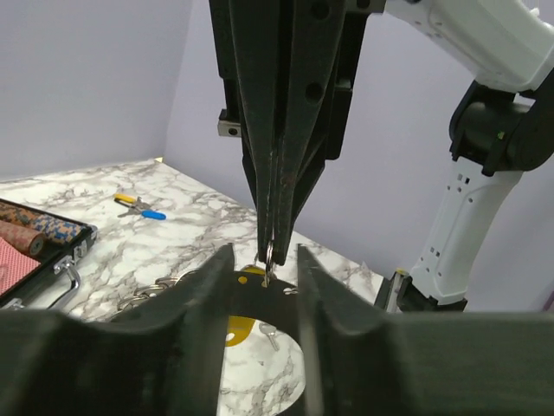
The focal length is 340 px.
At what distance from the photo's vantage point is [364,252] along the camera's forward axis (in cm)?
84.6

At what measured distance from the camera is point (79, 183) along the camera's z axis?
2.367 feet

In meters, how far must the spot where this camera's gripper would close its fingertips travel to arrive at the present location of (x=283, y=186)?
0.033

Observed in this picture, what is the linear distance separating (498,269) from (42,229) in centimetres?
85.0

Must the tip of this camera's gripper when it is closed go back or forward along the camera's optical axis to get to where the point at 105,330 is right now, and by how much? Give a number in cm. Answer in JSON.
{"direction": "back", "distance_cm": 9.4}

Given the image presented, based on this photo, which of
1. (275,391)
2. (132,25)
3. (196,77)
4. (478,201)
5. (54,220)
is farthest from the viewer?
(196,77)

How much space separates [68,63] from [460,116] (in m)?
0.708

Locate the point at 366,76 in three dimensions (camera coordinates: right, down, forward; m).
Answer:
(0.192, -0.298, 0.743)

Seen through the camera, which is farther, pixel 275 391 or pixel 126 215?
pixel 126 215

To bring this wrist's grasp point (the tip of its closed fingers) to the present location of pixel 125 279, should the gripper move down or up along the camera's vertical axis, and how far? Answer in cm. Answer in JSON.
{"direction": "down", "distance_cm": 8.3}

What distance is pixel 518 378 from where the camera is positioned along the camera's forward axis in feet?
0.097

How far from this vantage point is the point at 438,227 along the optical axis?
0.436m

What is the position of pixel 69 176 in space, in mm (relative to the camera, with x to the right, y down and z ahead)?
(-459, -78, 735)

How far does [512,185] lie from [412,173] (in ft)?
1.250

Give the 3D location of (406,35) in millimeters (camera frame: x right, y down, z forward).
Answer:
(262, -363, 692)

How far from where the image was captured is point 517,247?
0.692 meters

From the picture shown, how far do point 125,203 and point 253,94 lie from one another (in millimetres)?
635

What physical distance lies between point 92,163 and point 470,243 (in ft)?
2.657

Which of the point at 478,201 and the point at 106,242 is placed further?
the point at 106,242

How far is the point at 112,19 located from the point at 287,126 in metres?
0.745

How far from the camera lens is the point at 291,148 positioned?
15.5cm

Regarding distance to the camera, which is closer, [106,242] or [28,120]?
[106,242]

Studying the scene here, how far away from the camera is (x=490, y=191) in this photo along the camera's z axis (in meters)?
0.379

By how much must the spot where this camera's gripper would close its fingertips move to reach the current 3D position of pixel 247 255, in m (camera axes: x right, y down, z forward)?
(-0.058, 0.068, 0.533)

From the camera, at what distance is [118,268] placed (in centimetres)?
52.8

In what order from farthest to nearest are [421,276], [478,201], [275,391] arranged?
[421,276] → [275,391] → [478,201]

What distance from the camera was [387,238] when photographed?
2.671 ft
